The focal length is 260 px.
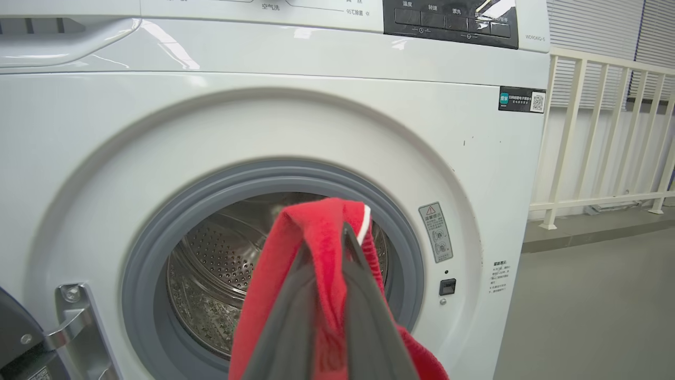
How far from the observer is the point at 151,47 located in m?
0.192

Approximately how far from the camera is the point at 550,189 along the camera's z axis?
52.36 inches

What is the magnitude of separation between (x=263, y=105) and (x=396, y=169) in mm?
150

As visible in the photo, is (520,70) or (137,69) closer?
(137,69)

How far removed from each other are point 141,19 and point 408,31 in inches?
8.73

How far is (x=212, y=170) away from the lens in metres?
0.236

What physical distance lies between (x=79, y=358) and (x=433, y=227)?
398mm

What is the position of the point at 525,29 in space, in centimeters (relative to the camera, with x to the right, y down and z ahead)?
(19.9, -16.5, 26.1)

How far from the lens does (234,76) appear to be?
21.0 cm

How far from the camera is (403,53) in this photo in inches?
9.37

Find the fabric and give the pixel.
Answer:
[317,227]

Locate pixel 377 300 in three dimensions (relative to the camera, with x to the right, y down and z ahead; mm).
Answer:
(10, 29, 63)

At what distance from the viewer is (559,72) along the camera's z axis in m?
1.130

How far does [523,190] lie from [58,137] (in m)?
0.464

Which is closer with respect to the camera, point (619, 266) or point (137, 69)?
point (137, 69)

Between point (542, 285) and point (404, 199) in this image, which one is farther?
point (542, 285)

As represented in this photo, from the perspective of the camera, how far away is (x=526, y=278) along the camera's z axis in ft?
3.629

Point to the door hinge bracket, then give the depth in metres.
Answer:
(73,317), 0.225 metres

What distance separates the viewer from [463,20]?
0.802ft
